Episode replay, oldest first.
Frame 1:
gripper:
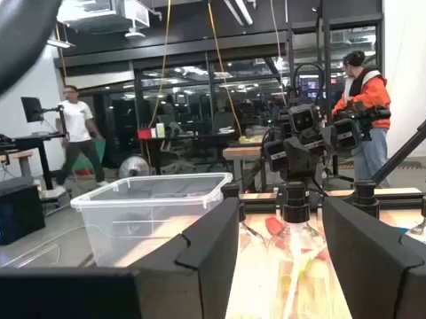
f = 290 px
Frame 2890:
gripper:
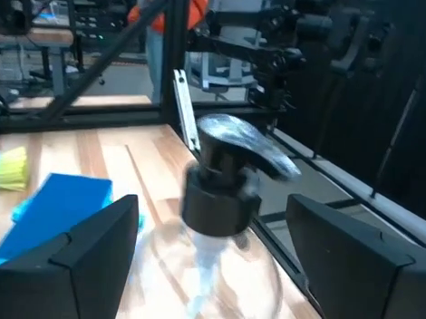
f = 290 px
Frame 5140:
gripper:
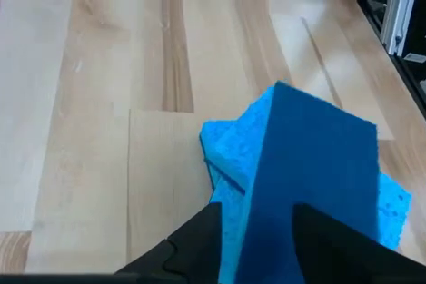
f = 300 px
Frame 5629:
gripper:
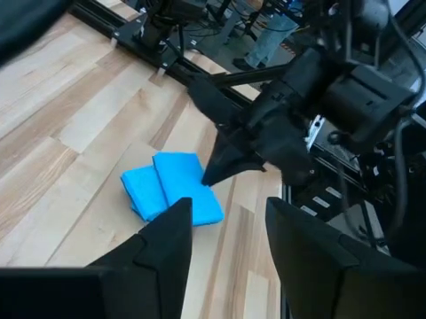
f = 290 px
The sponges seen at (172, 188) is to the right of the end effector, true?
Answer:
no
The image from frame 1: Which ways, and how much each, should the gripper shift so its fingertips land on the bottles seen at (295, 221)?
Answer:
right 31 millimetres, down 112 millimetres, forward 177 millimetres
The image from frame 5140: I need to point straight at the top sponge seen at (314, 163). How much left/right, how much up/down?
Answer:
right 27 millimetres, up 11 millimetres
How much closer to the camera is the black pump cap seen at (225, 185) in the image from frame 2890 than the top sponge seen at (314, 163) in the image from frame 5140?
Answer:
27 millimetres
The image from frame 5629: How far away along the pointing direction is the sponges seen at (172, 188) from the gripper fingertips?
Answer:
213 millimetres
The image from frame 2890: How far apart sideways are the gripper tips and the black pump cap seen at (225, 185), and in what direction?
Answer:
right 3 millimetres
